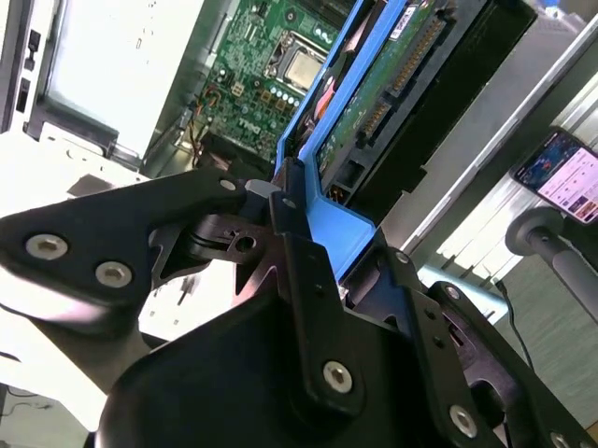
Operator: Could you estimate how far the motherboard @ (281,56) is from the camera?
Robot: around 38.5 cm
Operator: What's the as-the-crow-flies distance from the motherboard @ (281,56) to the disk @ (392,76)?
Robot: around 29.8 cm
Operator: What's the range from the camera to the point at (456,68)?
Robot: around 11.5 cm
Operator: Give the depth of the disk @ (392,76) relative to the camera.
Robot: around 12.0 cm
